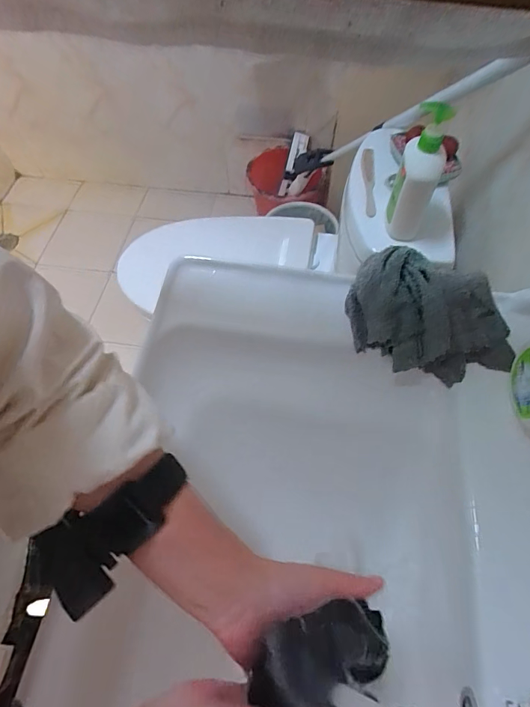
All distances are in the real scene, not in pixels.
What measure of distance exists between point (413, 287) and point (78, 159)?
1761mm

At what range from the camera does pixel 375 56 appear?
0.936ft

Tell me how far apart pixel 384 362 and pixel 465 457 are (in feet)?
0.407

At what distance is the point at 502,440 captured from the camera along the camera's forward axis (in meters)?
0.412

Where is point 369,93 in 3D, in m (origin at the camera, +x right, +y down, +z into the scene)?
(0.273, -0.680, 1.100)

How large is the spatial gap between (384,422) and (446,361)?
0.301 ft

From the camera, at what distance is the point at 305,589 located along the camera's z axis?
0.947 feet

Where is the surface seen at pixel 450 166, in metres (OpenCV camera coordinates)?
(0.307, -0.309, 0.696)

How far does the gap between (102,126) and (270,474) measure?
1628 millimetres

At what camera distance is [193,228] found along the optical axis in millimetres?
1075

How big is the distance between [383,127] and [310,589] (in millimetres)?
790

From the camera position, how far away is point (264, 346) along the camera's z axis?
1.588ft

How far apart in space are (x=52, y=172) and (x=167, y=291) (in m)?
1.669

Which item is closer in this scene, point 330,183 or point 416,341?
point 416,341

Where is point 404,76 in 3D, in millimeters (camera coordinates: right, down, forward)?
(330, -656, 995)

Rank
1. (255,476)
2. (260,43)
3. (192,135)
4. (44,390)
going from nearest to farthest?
(44,390), (260,43), (255,476), (192,135)

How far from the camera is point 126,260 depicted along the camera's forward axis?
3.458 feet

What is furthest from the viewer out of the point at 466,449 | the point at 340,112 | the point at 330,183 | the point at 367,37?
the point at 330,183

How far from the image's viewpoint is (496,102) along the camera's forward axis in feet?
2.520

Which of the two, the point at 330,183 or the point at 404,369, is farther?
the point at 330,183

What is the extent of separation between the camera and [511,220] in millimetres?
632

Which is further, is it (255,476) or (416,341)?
(255,476)

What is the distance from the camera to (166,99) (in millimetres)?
1401
